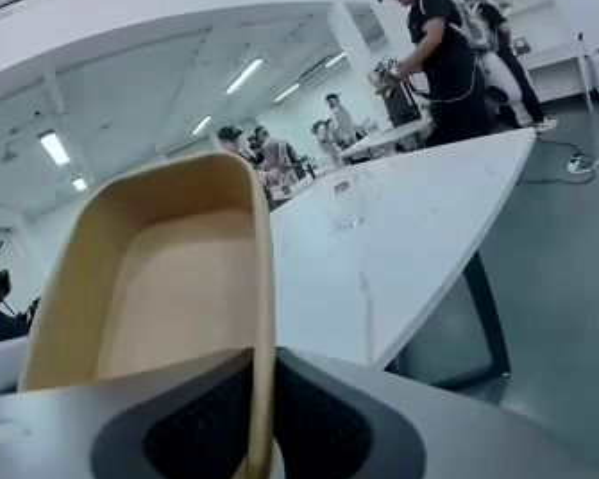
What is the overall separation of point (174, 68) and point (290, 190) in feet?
8.26

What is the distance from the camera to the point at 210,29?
2.59 m

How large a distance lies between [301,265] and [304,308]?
12.9 centimetres

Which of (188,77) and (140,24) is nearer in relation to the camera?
(140,24)

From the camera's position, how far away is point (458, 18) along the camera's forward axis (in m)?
1.22

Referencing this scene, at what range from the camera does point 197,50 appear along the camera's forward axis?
2.94 meters

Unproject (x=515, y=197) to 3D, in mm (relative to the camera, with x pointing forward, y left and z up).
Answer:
(1718, -1598, 284)

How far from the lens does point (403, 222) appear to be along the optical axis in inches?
16.71

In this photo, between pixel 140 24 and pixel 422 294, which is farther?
pixel 140 24

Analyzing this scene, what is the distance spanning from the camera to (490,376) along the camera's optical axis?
77.1cm

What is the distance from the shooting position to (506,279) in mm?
1148

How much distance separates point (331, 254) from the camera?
44.0 cm

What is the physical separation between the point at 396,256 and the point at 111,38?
8.480 feet

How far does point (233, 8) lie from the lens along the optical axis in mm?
2056

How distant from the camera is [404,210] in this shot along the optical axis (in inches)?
18.14

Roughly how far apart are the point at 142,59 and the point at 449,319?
3.74m

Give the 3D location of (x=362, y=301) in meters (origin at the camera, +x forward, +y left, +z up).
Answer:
(0.298, -0.070, -0.069)

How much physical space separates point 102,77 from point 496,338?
3.91 metres

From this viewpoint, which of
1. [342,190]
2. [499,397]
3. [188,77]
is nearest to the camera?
[342,190]

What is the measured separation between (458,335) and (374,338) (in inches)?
39.34

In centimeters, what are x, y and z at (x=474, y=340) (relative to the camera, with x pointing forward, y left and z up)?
(93.9, -67.9, -39.4)

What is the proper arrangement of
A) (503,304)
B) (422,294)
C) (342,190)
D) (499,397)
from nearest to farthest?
(422,294) < (342,190) < (499,397) < (503,304)
